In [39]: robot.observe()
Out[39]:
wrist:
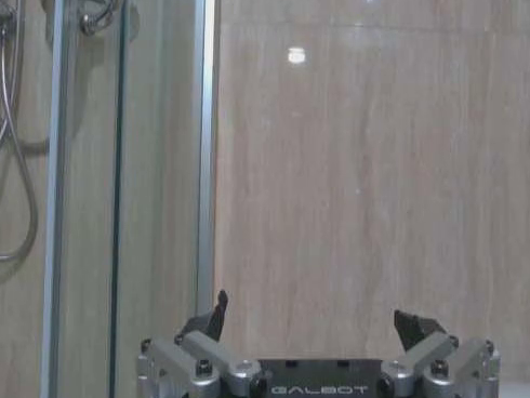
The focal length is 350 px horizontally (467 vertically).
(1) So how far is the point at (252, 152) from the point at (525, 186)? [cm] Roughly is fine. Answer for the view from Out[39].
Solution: 65 cm
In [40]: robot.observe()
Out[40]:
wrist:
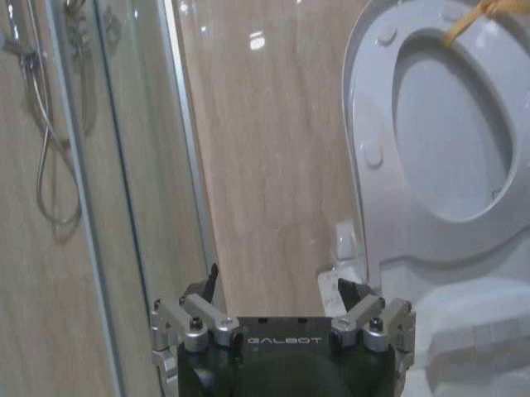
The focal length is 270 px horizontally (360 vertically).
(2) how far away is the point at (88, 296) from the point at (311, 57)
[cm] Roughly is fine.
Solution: 94 cm
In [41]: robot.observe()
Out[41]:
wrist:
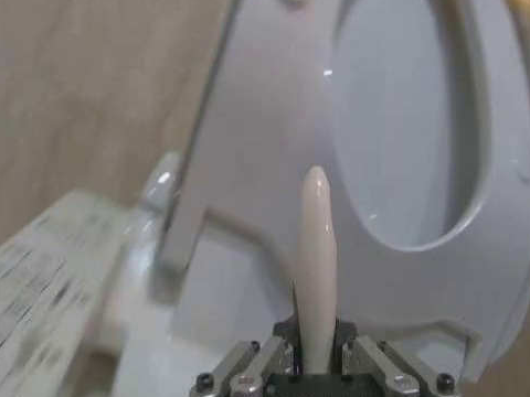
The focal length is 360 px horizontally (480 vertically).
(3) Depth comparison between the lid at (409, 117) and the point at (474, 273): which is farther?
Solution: The lid at (409, 117)
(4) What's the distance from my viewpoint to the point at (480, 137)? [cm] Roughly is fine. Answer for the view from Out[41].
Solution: 40 cm
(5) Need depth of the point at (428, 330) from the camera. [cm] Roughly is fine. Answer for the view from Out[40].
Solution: 50 cm
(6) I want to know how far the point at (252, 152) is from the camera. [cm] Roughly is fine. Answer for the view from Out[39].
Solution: 84 cm
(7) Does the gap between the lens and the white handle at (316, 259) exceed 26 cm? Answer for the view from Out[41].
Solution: No
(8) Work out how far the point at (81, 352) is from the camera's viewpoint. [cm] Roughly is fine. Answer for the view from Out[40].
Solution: 88 cm
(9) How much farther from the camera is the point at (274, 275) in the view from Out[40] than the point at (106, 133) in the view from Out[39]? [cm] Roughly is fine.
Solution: 38 cm
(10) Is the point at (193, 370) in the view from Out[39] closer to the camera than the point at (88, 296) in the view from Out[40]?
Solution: Yes
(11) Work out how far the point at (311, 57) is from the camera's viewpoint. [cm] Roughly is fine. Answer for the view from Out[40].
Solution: 85 cm
